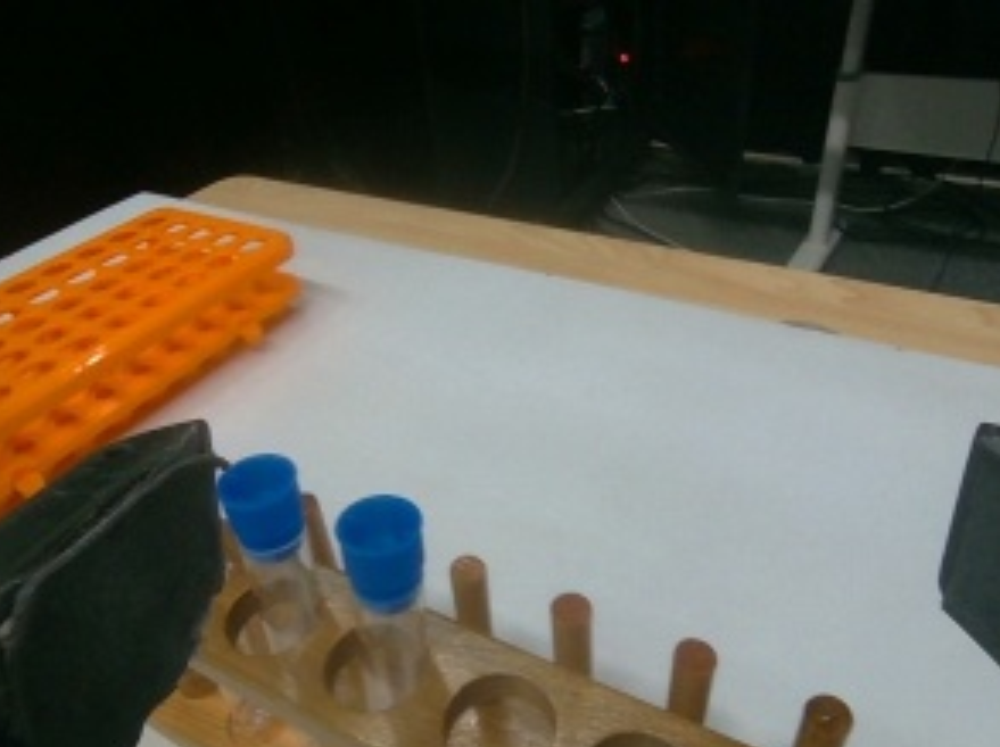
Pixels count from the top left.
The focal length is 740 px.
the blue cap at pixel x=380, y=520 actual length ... 0.8 inches
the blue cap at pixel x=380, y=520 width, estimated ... 0.6 inches
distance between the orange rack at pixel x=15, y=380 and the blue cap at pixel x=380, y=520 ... 10.9 inches
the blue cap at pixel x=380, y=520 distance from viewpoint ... 5.6 inches
